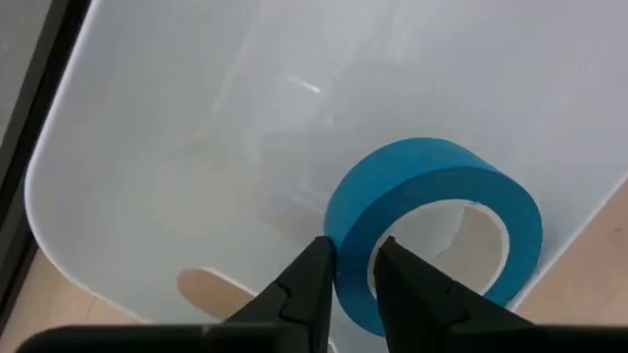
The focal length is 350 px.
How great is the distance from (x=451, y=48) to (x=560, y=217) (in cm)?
8.7

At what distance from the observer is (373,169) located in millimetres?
107

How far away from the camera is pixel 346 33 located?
5.34 inches

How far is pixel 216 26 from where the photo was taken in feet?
0.407

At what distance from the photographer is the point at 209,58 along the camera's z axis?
12.9 cm

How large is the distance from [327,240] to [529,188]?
100mm

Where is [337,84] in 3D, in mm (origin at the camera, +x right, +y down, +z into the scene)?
(9, -37, 141)

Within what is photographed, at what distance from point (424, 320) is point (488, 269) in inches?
2.45

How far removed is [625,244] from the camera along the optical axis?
14.9cm

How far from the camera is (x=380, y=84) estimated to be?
0.458 ft

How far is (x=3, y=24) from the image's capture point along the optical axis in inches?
5.91

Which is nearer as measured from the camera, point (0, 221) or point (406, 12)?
point (406, 12)

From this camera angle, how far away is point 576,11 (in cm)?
13.0

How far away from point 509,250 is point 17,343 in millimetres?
251

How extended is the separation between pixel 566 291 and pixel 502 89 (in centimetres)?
9.8

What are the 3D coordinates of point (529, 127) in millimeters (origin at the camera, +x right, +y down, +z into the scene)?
(87, -20, 141)

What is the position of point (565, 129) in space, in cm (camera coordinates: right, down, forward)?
(10.2, -1.9, 14.0)

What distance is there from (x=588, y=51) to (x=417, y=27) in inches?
2.59

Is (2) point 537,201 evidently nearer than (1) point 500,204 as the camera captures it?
No

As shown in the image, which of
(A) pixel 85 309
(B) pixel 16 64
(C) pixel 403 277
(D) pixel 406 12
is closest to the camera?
(C) pixel 403 277

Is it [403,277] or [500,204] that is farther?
[500,204]

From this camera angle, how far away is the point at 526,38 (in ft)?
0.437

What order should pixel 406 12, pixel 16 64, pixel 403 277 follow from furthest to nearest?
1. pixel 16 64
2. pixel 406 12
3. pixel 403 277
